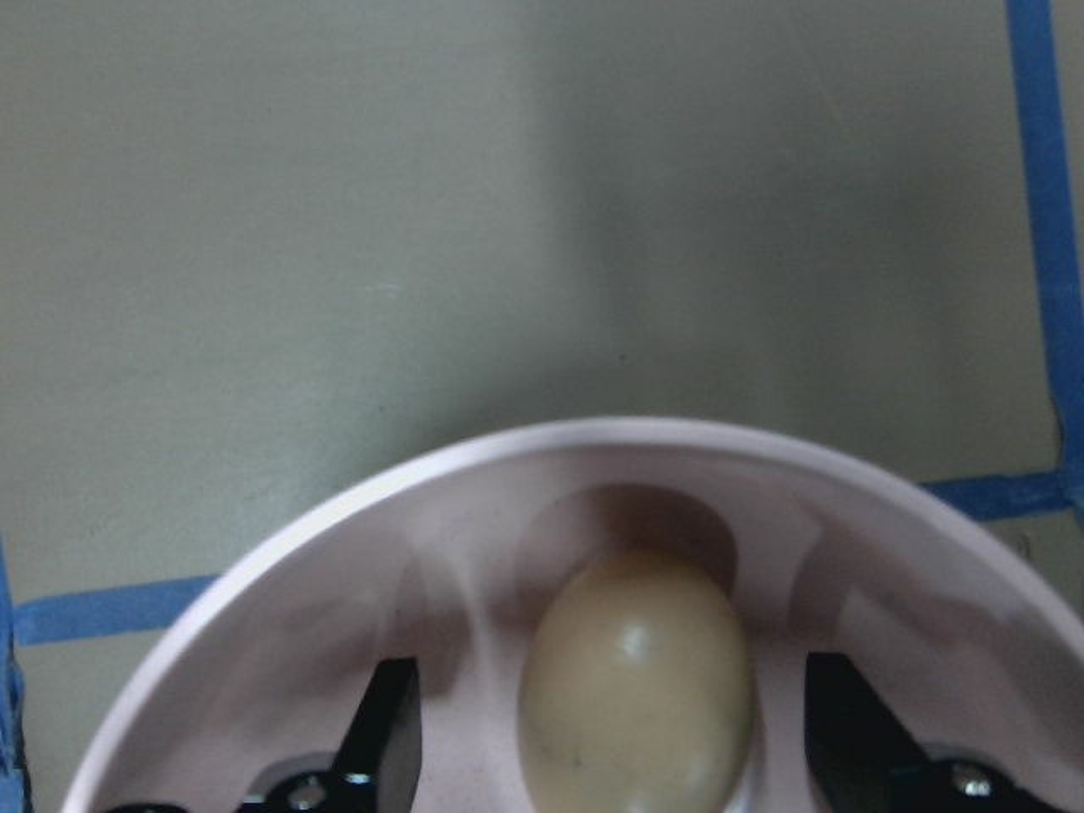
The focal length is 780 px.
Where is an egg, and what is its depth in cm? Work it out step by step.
Location: (637, 698)
Endpoints: (520, 681), (752, 681)
Size in pixels = 752 − 520 = 232 px
Real size ≈ 4.2 cm
Distance from the camera = focal length × real size ÷ size in pixels = 780 × 4.2 ÷ 232 = 14.1 cm
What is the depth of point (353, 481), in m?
0.166
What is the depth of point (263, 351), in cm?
16.5
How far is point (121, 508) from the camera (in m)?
0.165
